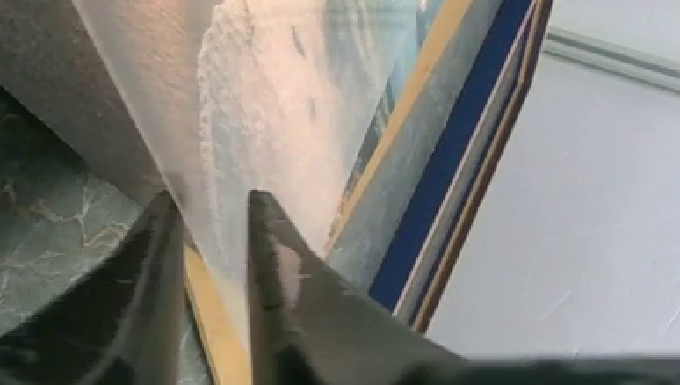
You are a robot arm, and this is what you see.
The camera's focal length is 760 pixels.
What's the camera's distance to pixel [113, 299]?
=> Approximately 90 millimetres.
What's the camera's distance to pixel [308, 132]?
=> Approximately 243 millimetres.
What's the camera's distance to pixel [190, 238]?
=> Approximately 185 millimetres.
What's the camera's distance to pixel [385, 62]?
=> Approximately 300 millimetres.
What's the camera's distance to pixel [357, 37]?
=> Approximately 254 millimetres.
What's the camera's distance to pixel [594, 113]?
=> Approximately 977 millimetres.
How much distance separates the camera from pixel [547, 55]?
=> Approximately 1008 millimetres.
